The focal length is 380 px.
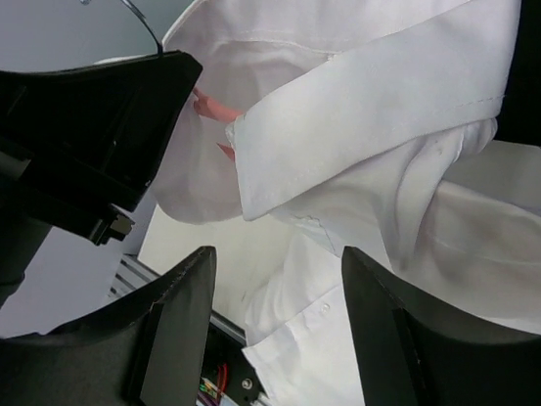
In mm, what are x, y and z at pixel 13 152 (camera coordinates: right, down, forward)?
(-92, -18, 139)

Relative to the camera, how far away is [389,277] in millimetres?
111

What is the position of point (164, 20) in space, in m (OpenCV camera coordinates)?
(-0.194, -0.337, 0.710)

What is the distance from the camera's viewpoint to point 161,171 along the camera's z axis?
8.69 inches

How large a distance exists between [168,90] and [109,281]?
67.7 cm

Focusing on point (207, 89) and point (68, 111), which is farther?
point (207, 89)

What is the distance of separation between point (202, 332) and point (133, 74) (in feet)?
0.401

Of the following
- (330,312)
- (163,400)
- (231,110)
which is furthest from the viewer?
(330,312)

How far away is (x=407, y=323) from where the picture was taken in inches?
3.14

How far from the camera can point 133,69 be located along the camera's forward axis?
181 millimetres

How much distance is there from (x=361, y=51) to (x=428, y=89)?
29 millimetres

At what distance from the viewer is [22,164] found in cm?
14.2

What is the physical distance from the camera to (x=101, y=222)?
16.1 cm

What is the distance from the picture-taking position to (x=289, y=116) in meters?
0.156

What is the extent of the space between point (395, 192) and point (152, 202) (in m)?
0.674

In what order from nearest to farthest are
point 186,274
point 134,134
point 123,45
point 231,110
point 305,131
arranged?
point 186,274
point 305,131
point 134,134
point 231,110
point 123,45

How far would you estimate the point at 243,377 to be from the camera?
20.56 inches

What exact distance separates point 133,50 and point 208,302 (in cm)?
65.6

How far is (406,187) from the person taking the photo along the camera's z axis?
0.147 m

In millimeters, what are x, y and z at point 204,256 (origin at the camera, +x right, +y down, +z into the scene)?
(-23, 19, 138)

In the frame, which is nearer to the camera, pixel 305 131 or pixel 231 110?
pixel 305 131

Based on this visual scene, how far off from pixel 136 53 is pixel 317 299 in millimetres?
531

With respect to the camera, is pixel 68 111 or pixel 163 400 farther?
pixel 68 111
